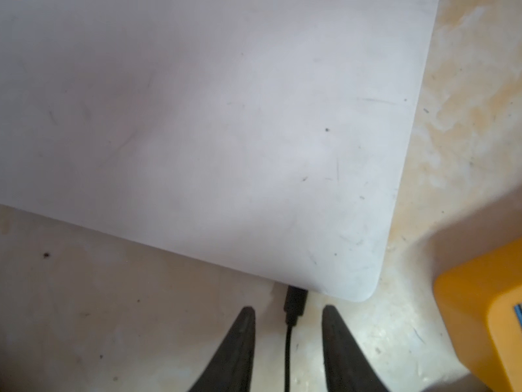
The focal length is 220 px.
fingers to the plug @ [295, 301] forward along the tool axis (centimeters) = 0.9
